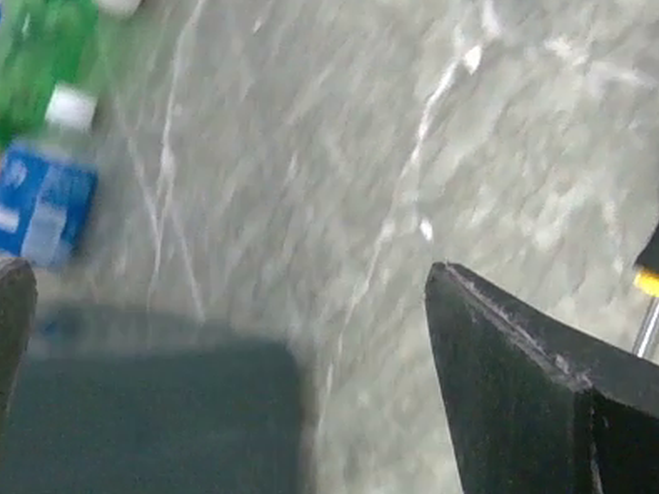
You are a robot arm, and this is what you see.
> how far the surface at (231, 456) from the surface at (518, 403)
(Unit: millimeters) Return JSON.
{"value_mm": 229}
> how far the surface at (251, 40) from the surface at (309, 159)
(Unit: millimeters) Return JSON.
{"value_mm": 81}
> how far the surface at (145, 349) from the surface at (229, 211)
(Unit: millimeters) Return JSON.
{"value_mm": 122}
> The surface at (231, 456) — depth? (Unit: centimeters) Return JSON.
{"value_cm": 31}
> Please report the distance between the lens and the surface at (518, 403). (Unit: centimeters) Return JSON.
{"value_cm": 10}
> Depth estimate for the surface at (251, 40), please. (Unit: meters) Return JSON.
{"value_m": 0.39}
